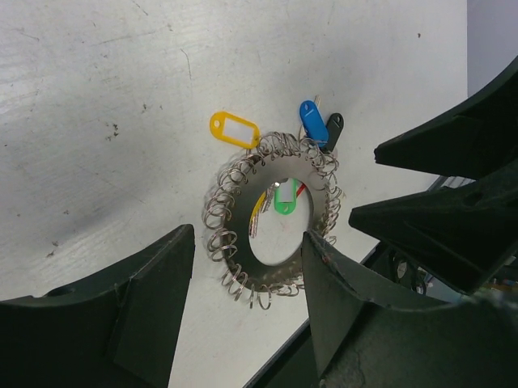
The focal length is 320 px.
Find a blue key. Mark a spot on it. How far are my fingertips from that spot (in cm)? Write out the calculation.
Where the fingertips would meet: pixel (246, 234), depth ≈ 14.9 cm
Blue key: pixel (317, 132), depth ≈ 31.8 cm
Forward = object depth - fingertip depth = 31.8 - 14.9 = 16.9 cm
Right of the fingertips ≈ 6.5 cm
Down from the fingertips ≈ -8.2 cm
Total distance = sqrt(forward^2 + right^2 + down^2) = sqrt(16.9^2 + 6.5^2 + (-8.2)^2) = 19.9 cm
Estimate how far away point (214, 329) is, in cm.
27.5
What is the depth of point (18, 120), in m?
0.17
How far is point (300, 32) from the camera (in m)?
0.29
